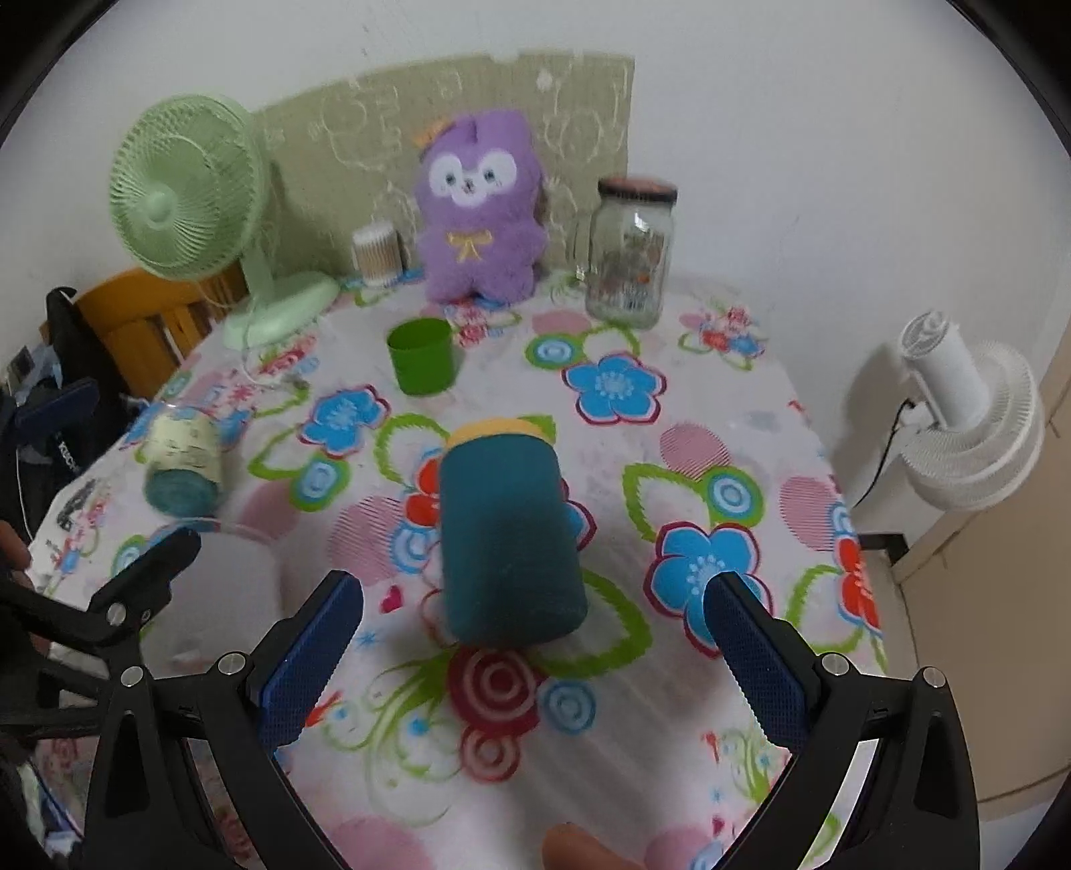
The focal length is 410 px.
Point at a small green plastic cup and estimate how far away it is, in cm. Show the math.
Pixel: (421, 356)
Edge pixels: (392, 364), (454, 349)
Apparent span = sqrt((454 - 392)^2 + (364 - 349)^2) = 64 px
Actual span: about 4.9 cm
Depth = focal length * actual span / apparent span = 410 * 4.9 / 64 = 31.4 cm
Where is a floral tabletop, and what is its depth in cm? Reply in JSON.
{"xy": [729, 428], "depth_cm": 29.1}
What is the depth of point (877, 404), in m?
0.56
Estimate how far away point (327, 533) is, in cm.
23.5
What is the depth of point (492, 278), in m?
0.39
